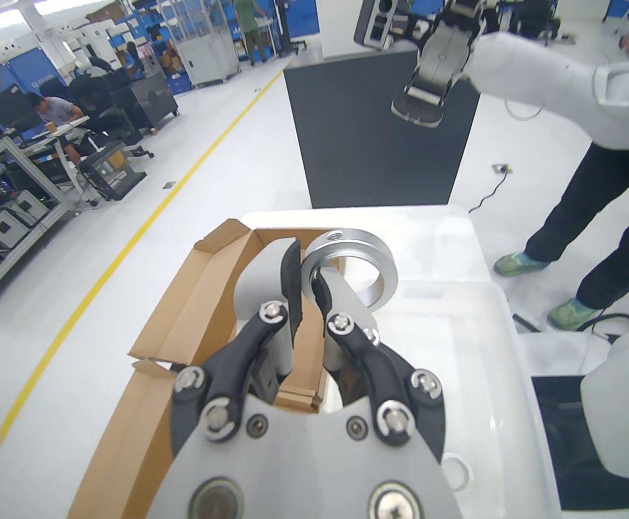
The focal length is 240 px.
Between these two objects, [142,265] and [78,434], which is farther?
[142,265]

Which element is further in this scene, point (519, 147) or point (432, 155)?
point (519, 147)

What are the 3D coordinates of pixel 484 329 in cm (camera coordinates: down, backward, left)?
(11.1, -38.1, -29.7)

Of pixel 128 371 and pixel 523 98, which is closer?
pixel 523 98

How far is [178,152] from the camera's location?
290.3 cm

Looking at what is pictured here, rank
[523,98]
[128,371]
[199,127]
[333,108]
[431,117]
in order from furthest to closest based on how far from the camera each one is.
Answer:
[199,127] → [128,371] → [333,108] → [523,98] → [431,117]

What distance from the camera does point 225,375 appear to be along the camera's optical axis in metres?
0.07

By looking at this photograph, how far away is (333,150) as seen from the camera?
1.10 meters

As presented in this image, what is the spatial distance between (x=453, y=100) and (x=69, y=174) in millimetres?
3229

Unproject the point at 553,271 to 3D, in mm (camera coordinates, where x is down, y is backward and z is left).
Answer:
(44, -1098, -1233)

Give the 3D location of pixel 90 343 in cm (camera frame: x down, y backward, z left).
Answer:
(48.7, -133.7, 130.1)

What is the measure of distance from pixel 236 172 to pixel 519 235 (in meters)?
2.26

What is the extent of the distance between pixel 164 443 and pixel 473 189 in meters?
1.97

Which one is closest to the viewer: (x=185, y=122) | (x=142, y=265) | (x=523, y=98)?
(x=523, y=98)

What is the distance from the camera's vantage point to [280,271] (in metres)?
0.10

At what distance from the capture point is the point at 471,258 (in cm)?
46.7

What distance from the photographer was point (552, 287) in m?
1.05

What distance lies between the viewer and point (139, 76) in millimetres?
3522

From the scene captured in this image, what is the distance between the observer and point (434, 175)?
110.1 cm

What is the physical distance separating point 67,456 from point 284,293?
1674mm

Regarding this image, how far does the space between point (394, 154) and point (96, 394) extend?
190.4 centimetres

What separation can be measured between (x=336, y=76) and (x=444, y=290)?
90.6cm

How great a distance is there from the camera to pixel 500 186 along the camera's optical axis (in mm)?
1530
